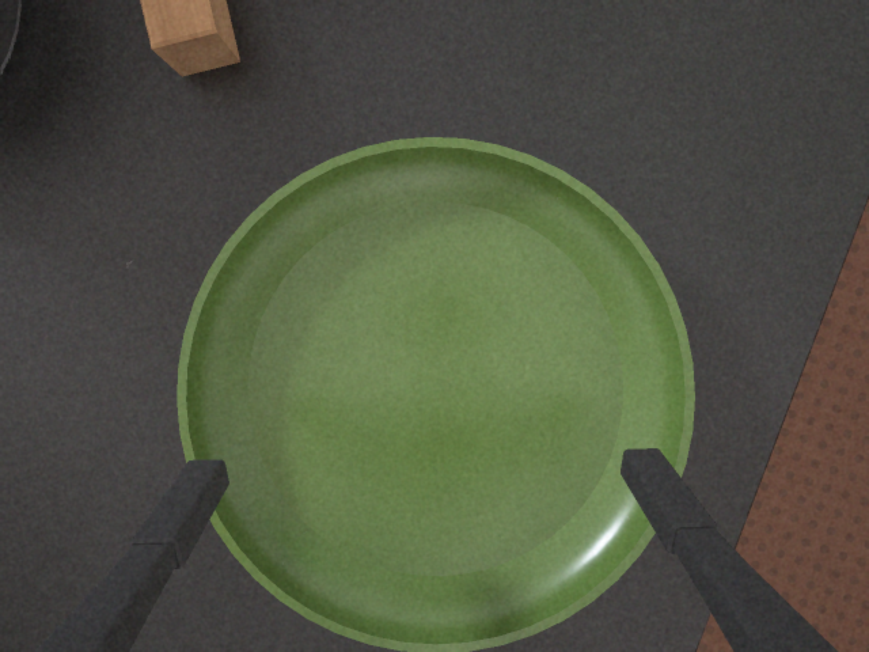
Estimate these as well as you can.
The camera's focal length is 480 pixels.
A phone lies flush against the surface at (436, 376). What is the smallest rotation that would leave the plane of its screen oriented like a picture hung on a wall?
About 90°
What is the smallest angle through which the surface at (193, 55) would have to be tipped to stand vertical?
About 0°
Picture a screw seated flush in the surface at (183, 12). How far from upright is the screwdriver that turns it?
About 0°
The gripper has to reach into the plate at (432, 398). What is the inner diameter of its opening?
About 133 mm
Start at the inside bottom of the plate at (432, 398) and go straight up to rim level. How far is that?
About 13 mm
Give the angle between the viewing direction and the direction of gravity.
About 2°
